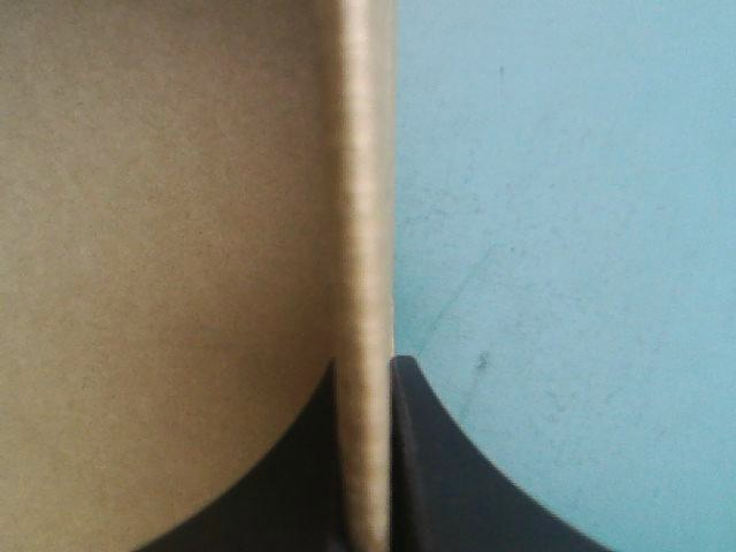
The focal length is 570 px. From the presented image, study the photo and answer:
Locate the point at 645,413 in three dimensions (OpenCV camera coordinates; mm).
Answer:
(143, 84, 293)

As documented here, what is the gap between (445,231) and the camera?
11.02 inches

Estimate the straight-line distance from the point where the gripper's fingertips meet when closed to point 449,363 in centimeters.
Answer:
16.9

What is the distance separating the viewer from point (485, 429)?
0.941ft

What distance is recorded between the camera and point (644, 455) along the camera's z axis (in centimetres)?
29.3

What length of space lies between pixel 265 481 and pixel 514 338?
22.9 centimetres

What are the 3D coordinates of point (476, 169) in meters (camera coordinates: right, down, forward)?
(0.054, -0.039, 0.279)

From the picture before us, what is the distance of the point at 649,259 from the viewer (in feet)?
0.95

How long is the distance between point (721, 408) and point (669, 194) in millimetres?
114

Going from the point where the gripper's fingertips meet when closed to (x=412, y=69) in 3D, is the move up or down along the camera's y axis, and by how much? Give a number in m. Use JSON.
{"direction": "up", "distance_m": 0.118}

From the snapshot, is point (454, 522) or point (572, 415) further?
point (572, 415)

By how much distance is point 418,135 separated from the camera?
0.28 metres

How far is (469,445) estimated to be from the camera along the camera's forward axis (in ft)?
0.28

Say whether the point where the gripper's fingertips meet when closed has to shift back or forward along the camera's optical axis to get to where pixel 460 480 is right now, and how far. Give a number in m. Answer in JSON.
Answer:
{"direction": "back", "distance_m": 0.047}

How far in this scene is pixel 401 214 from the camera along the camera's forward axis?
27.7cm

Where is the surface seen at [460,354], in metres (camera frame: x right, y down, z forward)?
(0.047, 0.053, 0.284)

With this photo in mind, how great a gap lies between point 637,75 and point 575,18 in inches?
1.63

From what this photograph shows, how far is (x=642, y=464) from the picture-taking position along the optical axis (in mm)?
293

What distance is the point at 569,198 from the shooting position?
0.930ft

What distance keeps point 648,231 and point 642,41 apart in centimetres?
9.3

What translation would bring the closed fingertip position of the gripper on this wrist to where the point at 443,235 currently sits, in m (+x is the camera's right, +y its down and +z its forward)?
(0.037, -0.039, 0.158)

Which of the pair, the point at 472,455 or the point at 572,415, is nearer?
the point at 472,455

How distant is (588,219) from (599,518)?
15.3 centimetres

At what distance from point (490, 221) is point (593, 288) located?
63mm
